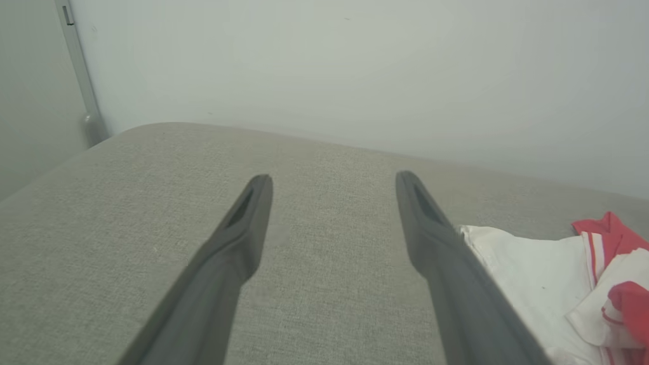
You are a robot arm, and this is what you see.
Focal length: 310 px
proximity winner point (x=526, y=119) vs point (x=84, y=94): point (x=526, y=119)
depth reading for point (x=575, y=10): 45 cm
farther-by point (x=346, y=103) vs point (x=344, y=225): 30 cm
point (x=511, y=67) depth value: 52 cm
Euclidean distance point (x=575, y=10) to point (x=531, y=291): 49 cm
